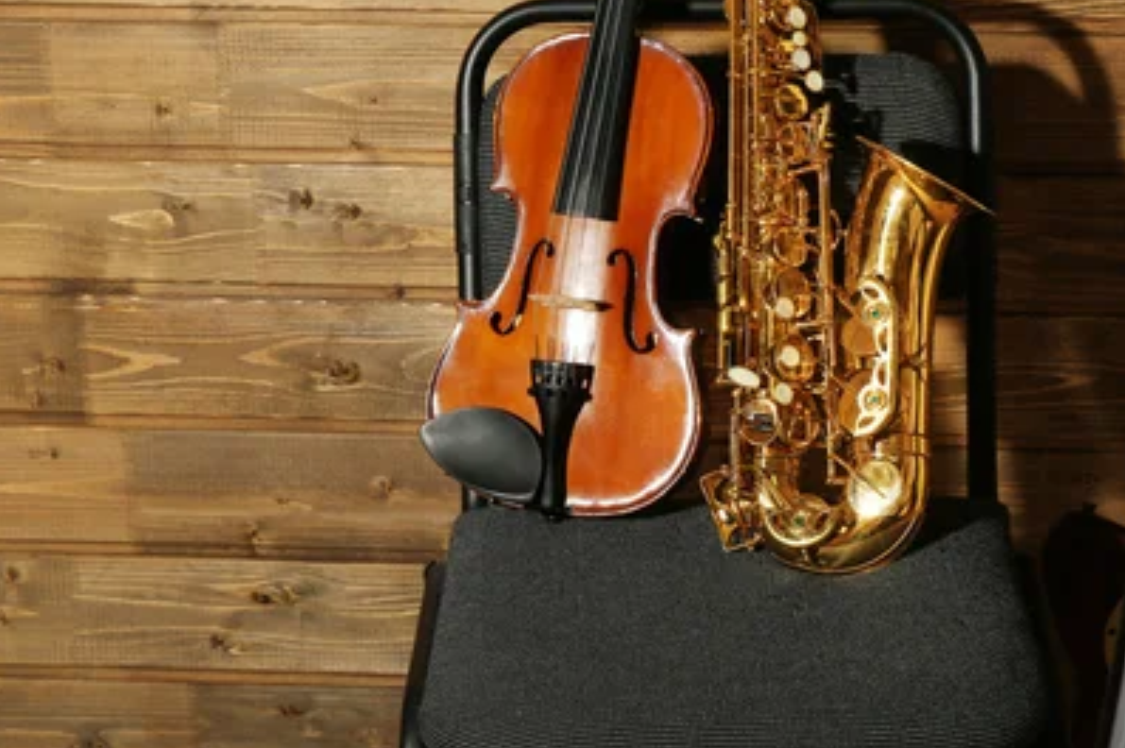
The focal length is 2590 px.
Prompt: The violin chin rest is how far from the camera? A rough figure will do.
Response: approximately 1.9 m

